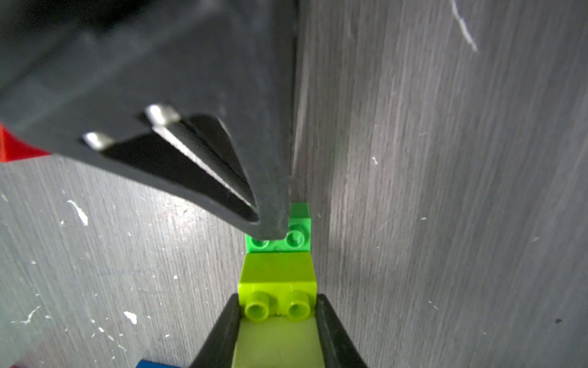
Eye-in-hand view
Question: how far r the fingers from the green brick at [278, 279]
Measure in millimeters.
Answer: Distance is 18 mm.

